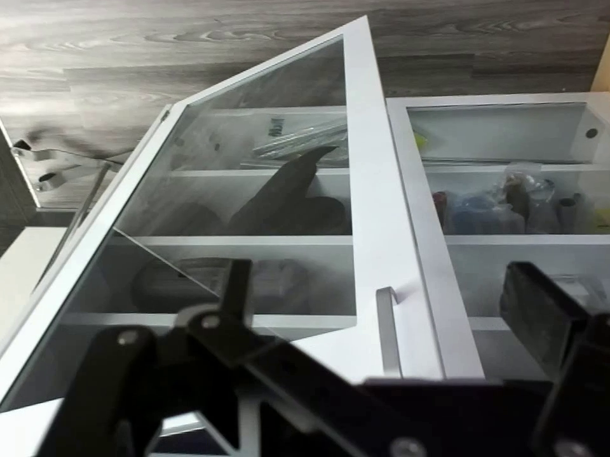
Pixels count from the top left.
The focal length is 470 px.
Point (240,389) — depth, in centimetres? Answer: 9.5cm
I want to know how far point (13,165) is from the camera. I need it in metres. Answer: 1.614m
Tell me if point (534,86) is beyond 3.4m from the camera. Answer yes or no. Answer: No
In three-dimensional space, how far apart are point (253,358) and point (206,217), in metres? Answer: 0.967m
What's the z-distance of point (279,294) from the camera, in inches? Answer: 33.6in
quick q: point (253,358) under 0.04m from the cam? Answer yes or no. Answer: No
